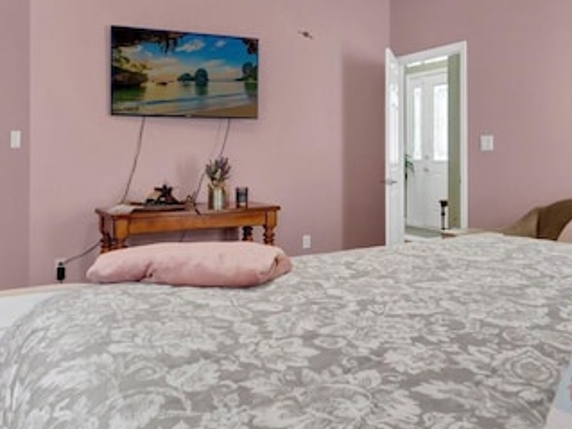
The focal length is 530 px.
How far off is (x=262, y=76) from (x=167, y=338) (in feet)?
11.3

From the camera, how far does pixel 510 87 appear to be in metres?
3.70

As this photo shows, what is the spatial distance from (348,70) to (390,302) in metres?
3.64

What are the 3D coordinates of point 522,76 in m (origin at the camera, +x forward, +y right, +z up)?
(3.61, 1.67, 0.98)

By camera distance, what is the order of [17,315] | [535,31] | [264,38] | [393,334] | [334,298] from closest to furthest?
1. [393,334]
2. [334,298]
3. [17,315]
4. [535,31]
5. [264,38]

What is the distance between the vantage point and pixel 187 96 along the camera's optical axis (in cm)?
386

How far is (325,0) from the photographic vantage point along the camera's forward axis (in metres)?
4.44

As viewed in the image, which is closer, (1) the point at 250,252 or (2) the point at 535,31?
(1) the point at 250,252

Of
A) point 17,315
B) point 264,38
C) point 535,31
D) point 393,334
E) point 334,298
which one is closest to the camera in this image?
point 393,334

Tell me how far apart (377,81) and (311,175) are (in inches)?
44.4

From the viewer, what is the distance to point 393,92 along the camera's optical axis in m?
4.32

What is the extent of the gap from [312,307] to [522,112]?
3.00 metres

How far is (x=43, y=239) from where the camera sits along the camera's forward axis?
355 cm

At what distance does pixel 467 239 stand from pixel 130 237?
239cm

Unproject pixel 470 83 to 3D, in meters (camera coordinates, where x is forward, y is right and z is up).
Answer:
(3.98, 1.43, 1.02)

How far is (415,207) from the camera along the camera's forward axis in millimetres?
7032

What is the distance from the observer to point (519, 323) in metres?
1.13

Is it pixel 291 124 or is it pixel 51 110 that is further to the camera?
pixel 291 124

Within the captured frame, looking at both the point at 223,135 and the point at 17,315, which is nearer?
the point at 17,315

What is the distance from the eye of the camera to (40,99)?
3451 millimetres

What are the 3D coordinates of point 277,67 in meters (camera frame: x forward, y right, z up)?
(4.28, -0.07, 1.22)

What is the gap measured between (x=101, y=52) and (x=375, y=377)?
134 inches

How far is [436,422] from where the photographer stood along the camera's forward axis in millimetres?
737
